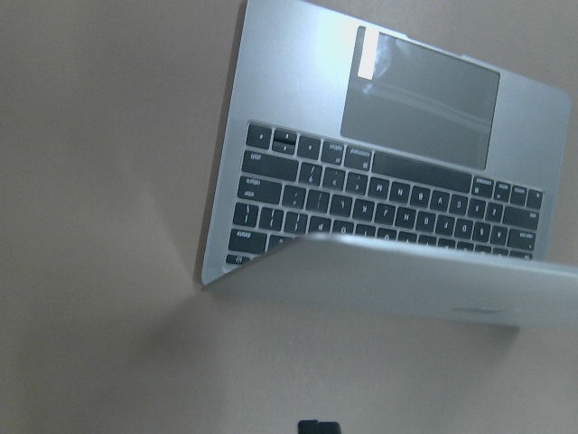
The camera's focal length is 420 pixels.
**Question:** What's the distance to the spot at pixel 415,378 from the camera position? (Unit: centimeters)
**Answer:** 36.2cm

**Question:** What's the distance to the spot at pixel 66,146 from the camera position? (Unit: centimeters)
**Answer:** 27.5cm

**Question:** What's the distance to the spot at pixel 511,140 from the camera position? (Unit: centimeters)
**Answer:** 37.0cm

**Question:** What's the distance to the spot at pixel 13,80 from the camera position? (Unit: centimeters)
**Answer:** 26.4cm

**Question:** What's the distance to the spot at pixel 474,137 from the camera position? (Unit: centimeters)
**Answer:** 35.8cm

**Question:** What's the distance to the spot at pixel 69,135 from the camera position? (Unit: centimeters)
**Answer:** 27.5cm

